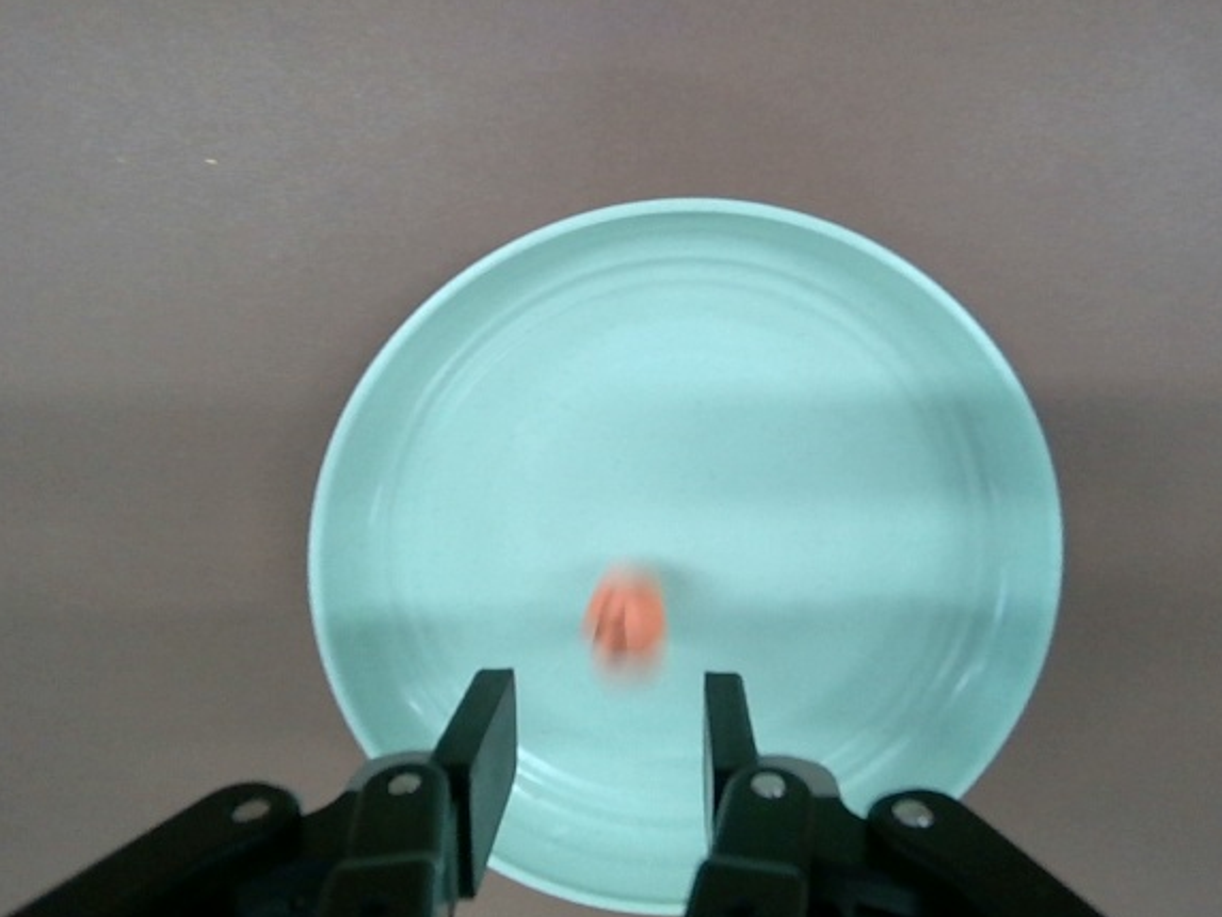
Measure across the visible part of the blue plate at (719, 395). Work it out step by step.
True span ≈ 19.6 cm
Edge pixels: (334, 686), (1024, 395)
Span in pixels = √((1024 - 334)² + (686 - 395)²) = 749 px
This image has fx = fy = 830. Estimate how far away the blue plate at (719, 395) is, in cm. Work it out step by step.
Distance from the camera = focal length × true span / span in pixels = 830 × 19.6 / 749 = 21.7 cm
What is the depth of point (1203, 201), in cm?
22.9
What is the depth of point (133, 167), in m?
0.220
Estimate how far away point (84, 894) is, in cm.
9.5
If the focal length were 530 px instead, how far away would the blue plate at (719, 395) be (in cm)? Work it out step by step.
Distance from the camera = focal length × true span / span in pixels = 530 × 19.6 / 749 = 13.9 cm
